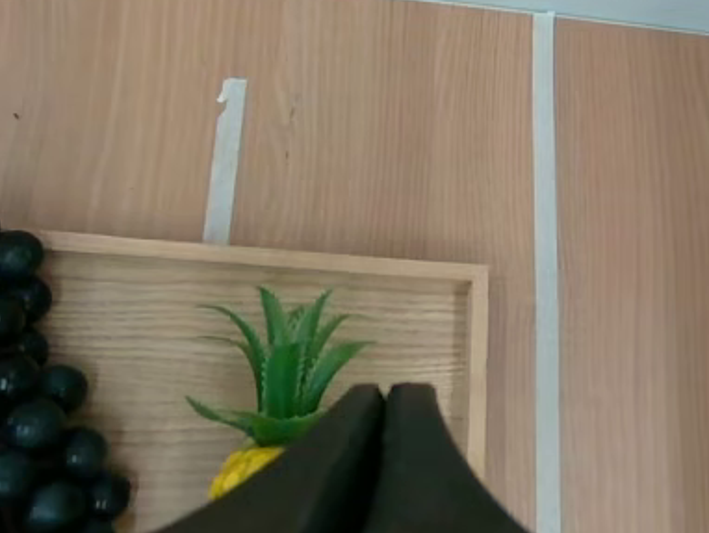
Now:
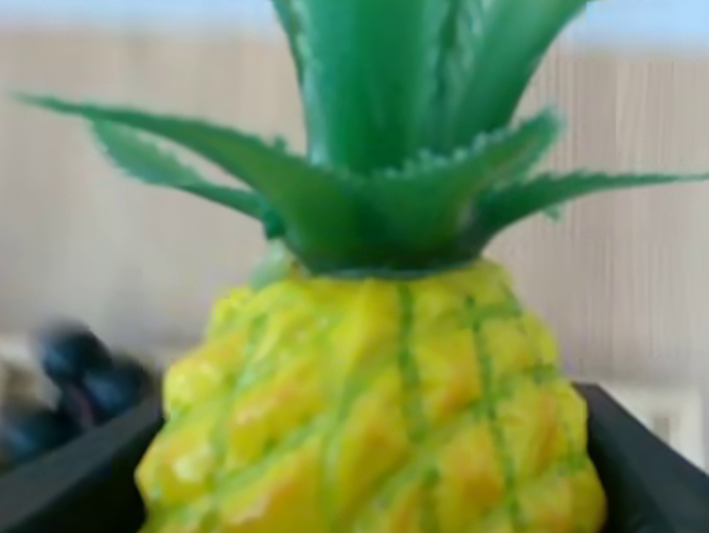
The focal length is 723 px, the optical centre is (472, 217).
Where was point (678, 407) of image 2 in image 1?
[474, 275]
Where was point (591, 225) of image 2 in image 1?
[413, 141]
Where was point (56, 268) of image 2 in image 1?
out of view
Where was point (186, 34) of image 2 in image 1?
out of view
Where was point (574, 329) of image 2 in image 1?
[398, 219]
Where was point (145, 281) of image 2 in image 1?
[31, 178]
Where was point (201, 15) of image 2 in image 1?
out of view
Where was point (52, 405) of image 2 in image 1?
out of view
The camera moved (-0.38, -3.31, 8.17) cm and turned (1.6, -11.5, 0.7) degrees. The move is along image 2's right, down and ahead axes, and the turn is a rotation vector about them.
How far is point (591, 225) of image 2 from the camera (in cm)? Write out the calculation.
In image 1: (413, 141)
Lens distortion: small
With the camera's turn undone = (413, 141) rotated by (-1.6, 11.5, -0.7) degrees = (558, 161)
Disparity in y = 161 - 225 = -64 px
Pixels from centre = 161 - 217 = -56 px
Depth = (focal length · move down - pixels from centre · move ahead) / disparity = (723 · (-3.31) - (-56) · 8.17) / (-64) = (-2393.13 - (-457.52)) / (-64) = -1935.61 / (-64) = 30.2 cm
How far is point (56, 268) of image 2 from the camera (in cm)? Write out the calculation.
In image 1: out of view, so can't triangulate
Estimated depth ≈ 30.0 cm
